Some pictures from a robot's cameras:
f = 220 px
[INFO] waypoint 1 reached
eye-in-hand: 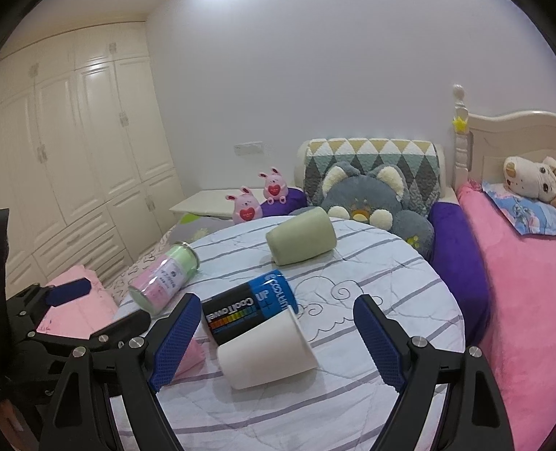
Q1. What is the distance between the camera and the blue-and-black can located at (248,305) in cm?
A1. 23.7

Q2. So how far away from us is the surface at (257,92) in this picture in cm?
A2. 122.7

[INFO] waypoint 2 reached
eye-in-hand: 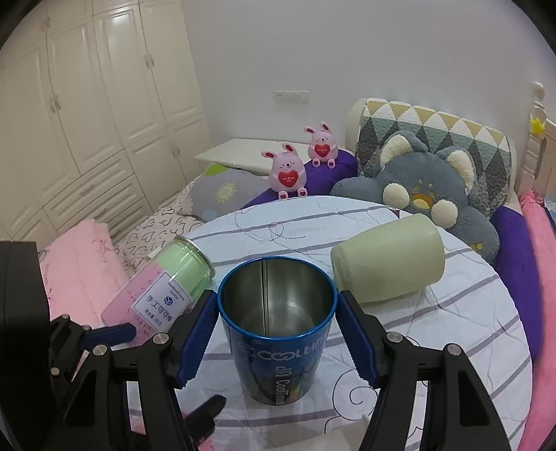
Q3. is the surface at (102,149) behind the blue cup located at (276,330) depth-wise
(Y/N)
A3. Y

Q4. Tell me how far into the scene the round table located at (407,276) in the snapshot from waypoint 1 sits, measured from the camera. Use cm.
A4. 28.8

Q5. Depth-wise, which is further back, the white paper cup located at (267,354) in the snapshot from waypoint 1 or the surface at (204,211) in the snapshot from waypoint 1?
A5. surface at (204,211) in the snapshot from waypoint 1

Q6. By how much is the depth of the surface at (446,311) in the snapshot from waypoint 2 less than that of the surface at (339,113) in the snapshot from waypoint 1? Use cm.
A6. 88.6

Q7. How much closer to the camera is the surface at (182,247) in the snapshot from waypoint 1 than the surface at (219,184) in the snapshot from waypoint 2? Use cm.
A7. 73.8

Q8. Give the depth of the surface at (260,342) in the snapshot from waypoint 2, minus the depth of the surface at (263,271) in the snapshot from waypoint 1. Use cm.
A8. -27.9

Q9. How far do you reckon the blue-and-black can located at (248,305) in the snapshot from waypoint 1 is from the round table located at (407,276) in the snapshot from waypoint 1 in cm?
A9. 23.3

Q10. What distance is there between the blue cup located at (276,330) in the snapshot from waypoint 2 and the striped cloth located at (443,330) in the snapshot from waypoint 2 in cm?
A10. 17.1

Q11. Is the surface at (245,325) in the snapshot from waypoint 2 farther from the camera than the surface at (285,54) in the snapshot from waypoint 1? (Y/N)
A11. N

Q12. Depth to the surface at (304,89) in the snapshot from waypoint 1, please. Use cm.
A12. 108.2

